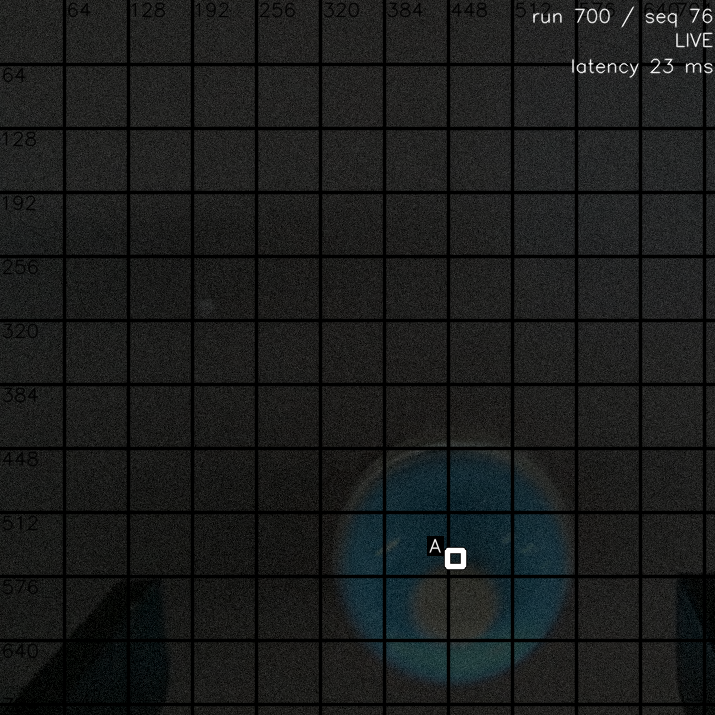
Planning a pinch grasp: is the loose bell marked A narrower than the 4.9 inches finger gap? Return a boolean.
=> True
